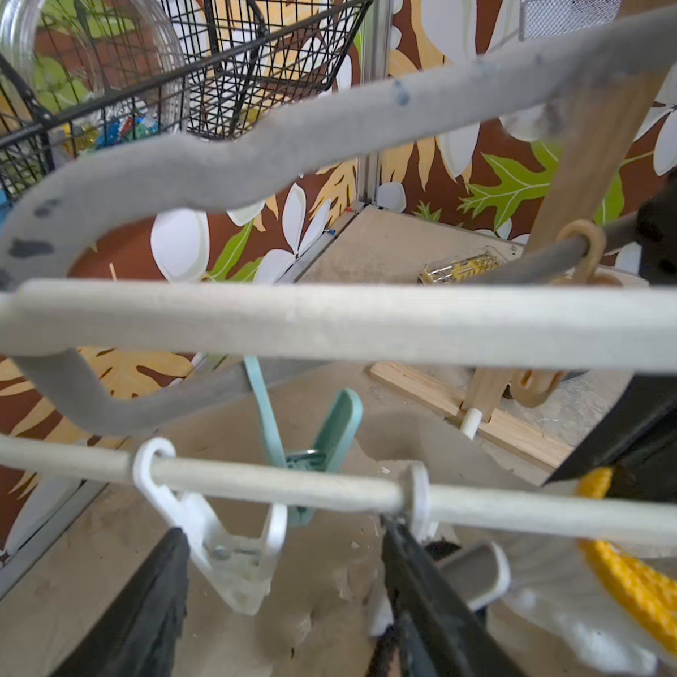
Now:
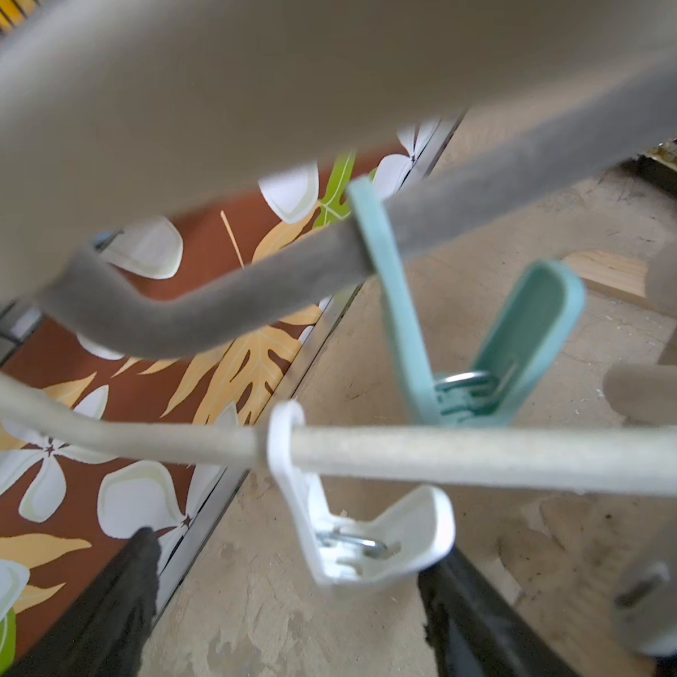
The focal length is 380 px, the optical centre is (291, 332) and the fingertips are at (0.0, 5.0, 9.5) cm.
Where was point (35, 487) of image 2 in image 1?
out of view
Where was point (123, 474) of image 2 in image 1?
out of view
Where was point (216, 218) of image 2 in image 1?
[105, 267]
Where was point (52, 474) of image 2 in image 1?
out of view
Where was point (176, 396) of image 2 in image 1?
[23, 423]
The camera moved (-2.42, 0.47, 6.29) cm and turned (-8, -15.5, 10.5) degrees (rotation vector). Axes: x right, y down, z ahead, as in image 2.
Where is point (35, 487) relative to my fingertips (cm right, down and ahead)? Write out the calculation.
In image 1: out of view, so can't triangulate
Depth by eye ≈ 25.7 cm
Right of the camera ≈ -17.3 cm
Down from the camera ≈ 9.9 cm
From the fingertips = (right, down, depth) − fingertips = (-17.3, 9.9, 25.7) − (0.0, 5.0, 9.5) = (-17.3, 4.9, 16.2) cm
If I closed now, would that point be between the fingertips? no
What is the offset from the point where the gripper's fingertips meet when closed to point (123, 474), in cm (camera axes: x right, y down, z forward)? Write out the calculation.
In image 1: out of view, so can't triangulate
Depth by eye ≈ 30.8 cm
Right of the camera ≈ -13.6 cm
Down from the camera ≈ 10.8 cm
From the fingertips = (right, down, depth) − fingertips = (-13.6, 10.8, 30.8) − (0.0, 5.0, 9.5) = (-13.6, 5.8, 21.3) cm
If I closed now, would that point be between the fingertips? no
